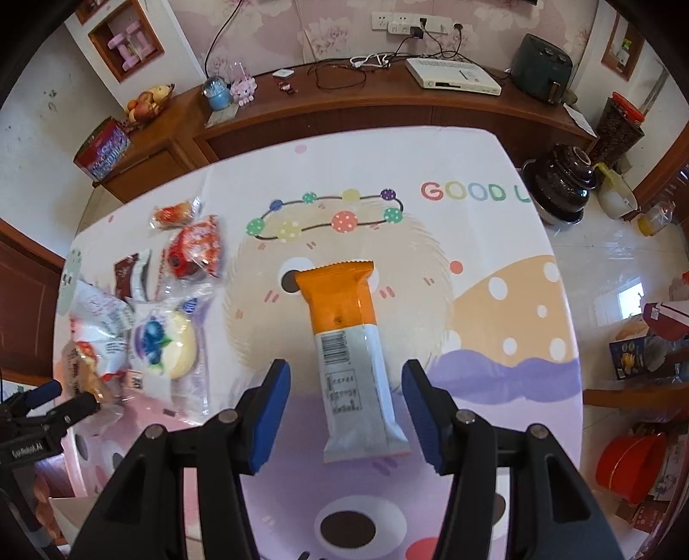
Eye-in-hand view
The Euclidean distance from the blueberry pastry pack at pixel (164, 340) to the wooden sideboard at pixel (388, 108) measures 36 inches.
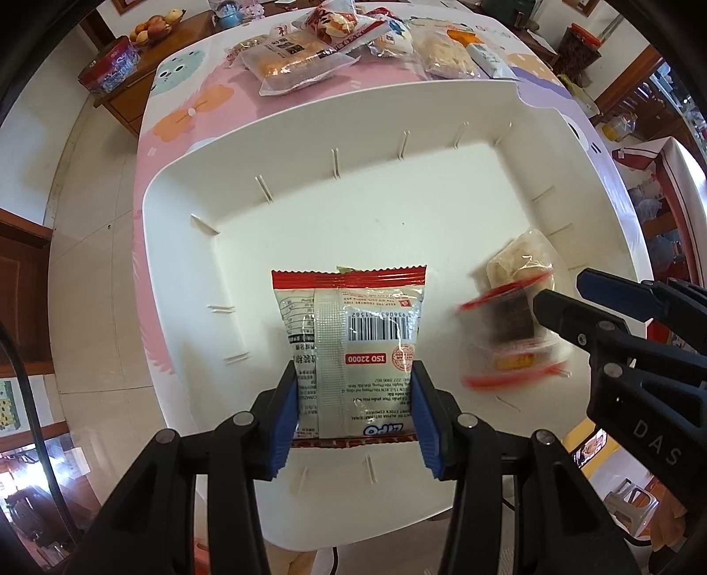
The Euclidean distance from the spot at pixel (342, 141) to the white bin at pixel (309, 146) measures 1 inch.
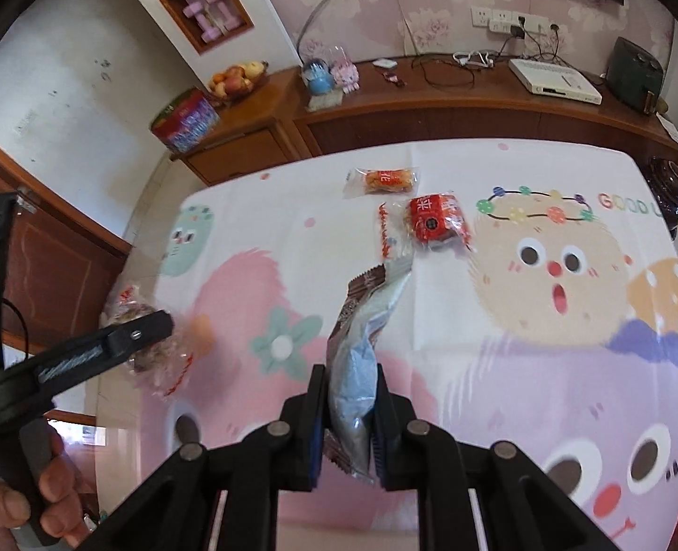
The Euclidean distance from the red tin at pixel (185, 120) to the wooden sideboard at pixel (439, 110) measures 34 inches.
